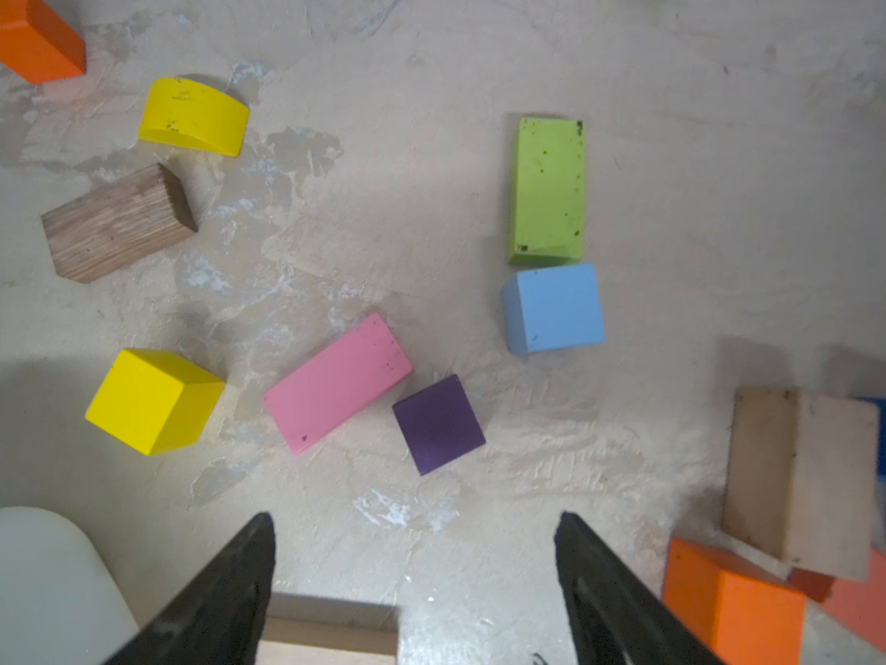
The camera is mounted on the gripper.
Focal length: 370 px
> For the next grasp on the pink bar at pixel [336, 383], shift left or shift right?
Left
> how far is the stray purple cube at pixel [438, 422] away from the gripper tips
6.4 centimeters
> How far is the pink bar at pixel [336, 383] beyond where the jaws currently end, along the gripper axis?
7.1 centimeters
